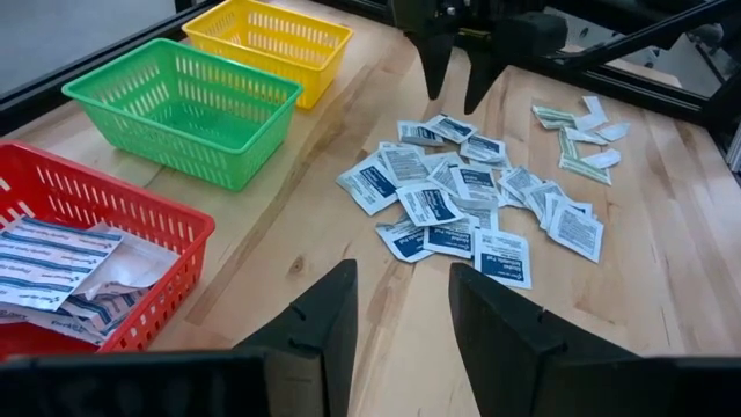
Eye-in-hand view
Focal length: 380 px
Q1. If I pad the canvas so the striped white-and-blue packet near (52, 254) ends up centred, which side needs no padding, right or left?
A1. right

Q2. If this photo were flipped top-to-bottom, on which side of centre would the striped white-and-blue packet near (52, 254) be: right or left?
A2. left

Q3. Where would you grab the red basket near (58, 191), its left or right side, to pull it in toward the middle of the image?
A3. right

